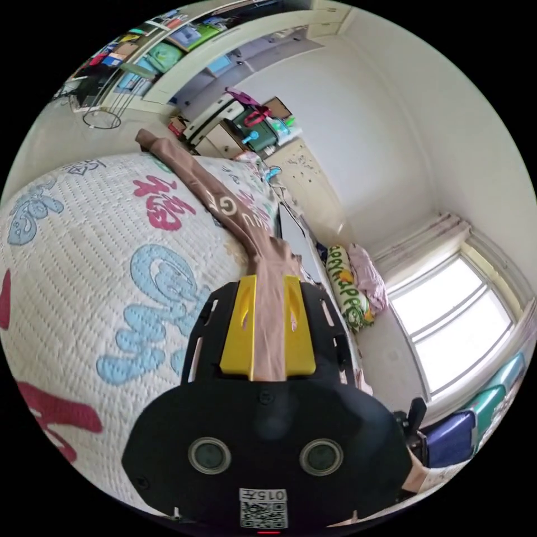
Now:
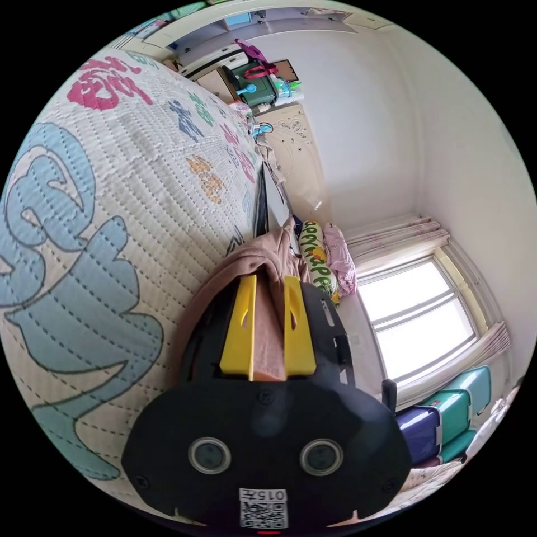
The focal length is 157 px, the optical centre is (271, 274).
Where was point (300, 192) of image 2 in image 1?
[320, 219]
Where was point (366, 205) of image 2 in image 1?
[384, 217]
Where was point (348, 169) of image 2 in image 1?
[359, 187]
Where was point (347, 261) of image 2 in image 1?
[374, 278]
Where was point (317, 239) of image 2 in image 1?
[343, 262]
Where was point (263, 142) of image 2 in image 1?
[276, 183]
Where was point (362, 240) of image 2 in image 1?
[388, 253]
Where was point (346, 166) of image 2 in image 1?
[357, 185]
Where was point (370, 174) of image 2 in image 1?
[381, 187]
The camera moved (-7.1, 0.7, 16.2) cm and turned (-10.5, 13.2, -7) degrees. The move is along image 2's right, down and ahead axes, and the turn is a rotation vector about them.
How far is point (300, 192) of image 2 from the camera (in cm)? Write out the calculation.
Match in image 1: (320, 219)
Lens distortion: too large to triangulate
Depth ≈ 231.4 cm
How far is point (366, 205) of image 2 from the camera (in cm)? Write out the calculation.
Match in image 1: (384, 217)
Lens distortion: too large to triangulate
Depth ≈ 247.7 cm
